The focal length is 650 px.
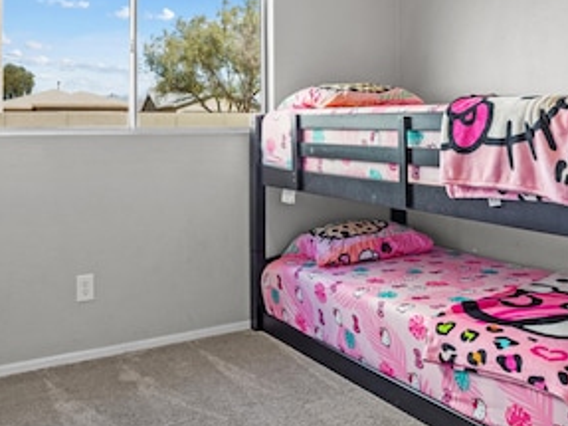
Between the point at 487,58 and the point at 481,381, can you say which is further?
the point at 487,58

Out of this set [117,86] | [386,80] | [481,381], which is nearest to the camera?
[481,381]

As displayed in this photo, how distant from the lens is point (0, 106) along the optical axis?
2.96 meters

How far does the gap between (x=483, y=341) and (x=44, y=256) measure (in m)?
1.92

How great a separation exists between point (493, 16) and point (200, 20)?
1.54 m

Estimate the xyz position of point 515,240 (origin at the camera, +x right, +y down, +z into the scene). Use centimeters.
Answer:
(116, 13, 325)

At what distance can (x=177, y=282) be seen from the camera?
3.31 meters

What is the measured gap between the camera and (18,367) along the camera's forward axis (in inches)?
117

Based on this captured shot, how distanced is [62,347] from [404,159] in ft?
5.88

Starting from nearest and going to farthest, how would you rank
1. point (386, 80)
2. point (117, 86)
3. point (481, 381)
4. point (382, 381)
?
point (481, 381)
point (382, 381)
point (117, 86)
point (386, 80)

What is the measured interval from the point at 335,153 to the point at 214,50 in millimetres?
1071

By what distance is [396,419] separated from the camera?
8.15ft

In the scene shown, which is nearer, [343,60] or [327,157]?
[327,157]

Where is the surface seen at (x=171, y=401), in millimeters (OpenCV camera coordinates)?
(-443, 728, 2676)

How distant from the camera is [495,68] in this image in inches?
129

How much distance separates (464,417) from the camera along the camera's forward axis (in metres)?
2.25

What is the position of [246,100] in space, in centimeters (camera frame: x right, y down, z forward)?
(-21, -63, 354)

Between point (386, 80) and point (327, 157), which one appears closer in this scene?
point (327, 157)

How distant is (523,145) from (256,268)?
1830mm

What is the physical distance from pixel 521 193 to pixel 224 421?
1.35 m

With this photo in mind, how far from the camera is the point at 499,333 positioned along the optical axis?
2180 mm

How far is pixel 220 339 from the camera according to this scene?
3378mm

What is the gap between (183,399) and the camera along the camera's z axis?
269 cm
